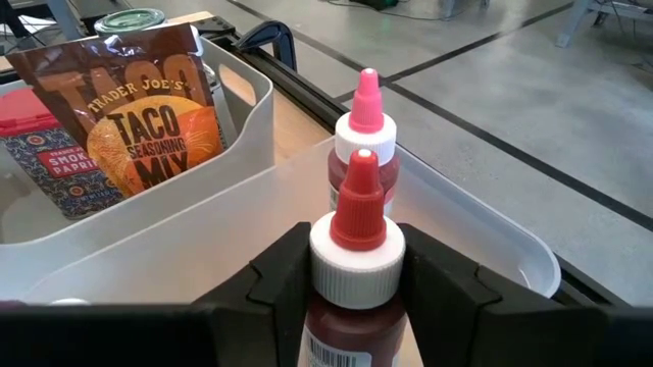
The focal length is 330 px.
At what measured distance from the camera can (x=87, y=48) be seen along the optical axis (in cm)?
15.5

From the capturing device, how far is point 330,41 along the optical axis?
8.489 ft

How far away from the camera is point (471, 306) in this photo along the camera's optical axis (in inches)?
2.37

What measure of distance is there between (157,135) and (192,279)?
8.4 cm

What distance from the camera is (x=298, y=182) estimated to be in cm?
18.9

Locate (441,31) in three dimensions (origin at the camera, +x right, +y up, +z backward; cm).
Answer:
(94.3, 122.0, -267.8)

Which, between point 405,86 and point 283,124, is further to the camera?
point 405,86

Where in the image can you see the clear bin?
(490, 229)

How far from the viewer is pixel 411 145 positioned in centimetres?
163.1

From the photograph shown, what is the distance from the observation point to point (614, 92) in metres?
1.915

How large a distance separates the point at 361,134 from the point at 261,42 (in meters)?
0.320

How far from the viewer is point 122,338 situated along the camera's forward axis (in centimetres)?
3.4

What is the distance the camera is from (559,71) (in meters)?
2.124

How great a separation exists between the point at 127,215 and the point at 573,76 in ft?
8.595

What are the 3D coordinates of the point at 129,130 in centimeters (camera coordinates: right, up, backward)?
(-11.0, 2.8, -18.4)

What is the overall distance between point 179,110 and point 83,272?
0.304ft

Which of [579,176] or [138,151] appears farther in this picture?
[579,176]

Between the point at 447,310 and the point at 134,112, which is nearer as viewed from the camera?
the point at 447,310
